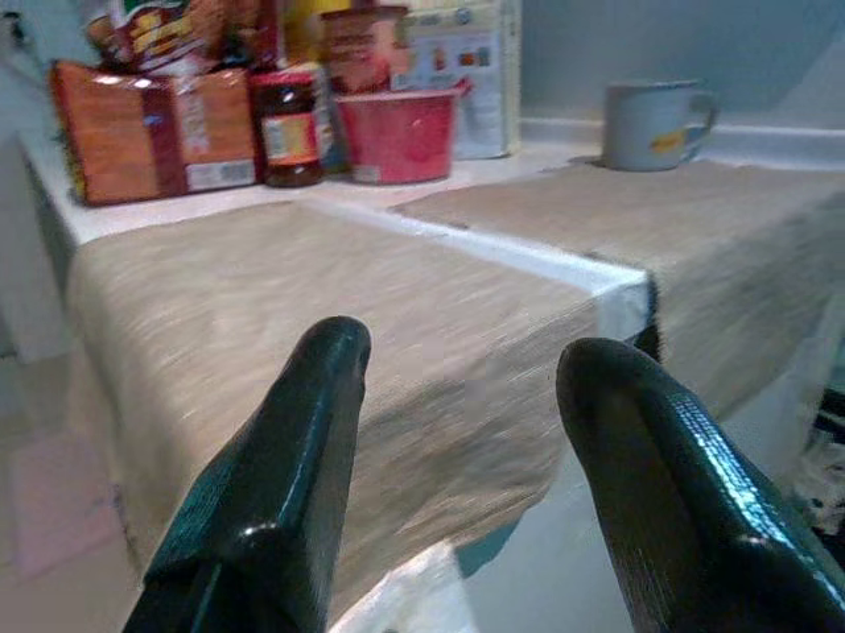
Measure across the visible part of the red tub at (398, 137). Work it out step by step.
Physical size ≈ 10.6 cm
Edges: (348, 141), (453, 133)
Apparent size = √((453 − 348)² + (141 − 133)²) = 105 px
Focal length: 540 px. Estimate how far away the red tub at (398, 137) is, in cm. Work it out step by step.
Distance from the camera = focal length × physical size ÷ apparent size = 540 × 10.6 ÷ 105 = 54.5 cm
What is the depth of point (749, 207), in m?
0.39
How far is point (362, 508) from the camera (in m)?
0.20
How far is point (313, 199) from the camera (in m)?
0.49
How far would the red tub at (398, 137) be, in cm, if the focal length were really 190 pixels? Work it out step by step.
Distance from the camera = focal length × physical size ÷ apparent size = 190 × 10.6 ÷ 105 = 19.2 cm
